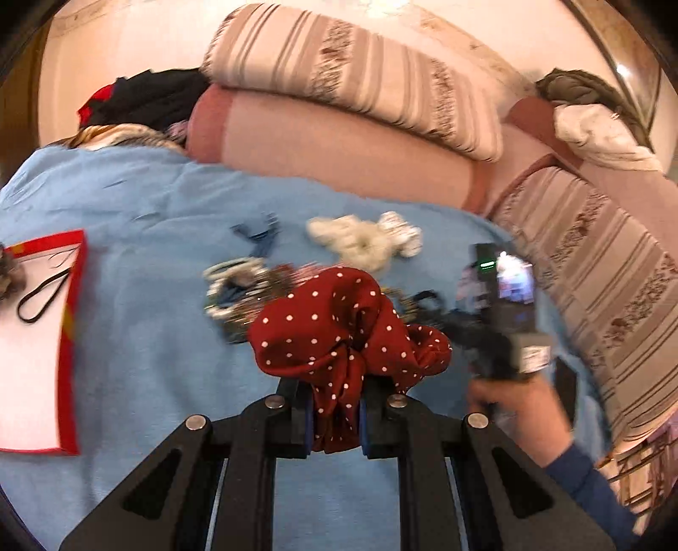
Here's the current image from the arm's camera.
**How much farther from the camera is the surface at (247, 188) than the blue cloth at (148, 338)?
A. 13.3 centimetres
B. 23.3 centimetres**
B

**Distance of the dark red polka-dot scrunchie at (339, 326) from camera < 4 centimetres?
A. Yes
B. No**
B

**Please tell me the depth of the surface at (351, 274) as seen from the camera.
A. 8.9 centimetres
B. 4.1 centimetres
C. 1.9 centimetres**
A

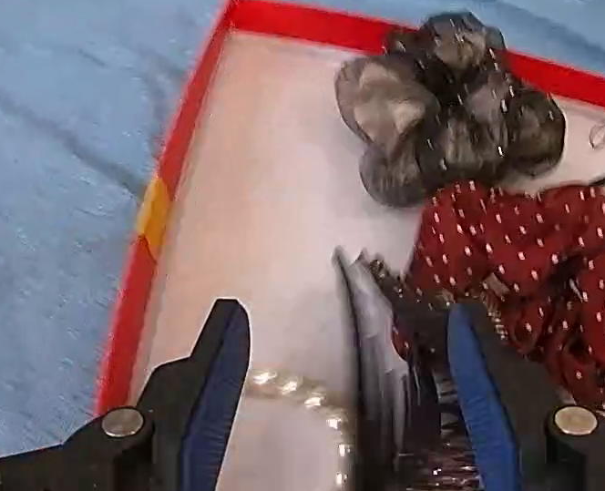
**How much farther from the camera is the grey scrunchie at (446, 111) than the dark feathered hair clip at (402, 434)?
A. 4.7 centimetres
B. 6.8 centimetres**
B

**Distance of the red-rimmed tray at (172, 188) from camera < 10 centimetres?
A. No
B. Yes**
A

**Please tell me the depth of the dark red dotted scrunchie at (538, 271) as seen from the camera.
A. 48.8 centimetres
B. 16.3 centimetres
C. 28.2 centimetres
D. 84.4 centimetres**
B

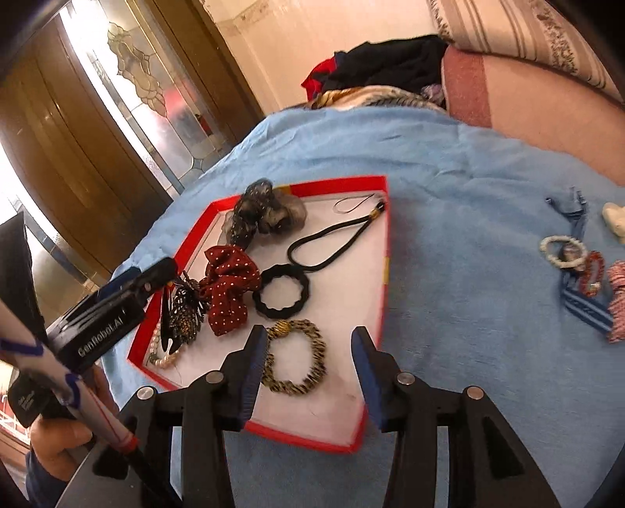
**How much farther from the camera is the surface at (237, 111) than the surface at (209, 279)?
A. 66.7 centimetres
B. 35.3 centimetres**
A

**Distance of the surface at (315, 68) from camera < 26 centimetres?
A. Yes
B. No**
B

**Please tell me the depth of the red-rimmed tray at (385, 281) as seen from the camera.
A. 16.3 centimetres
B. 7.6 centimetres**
A

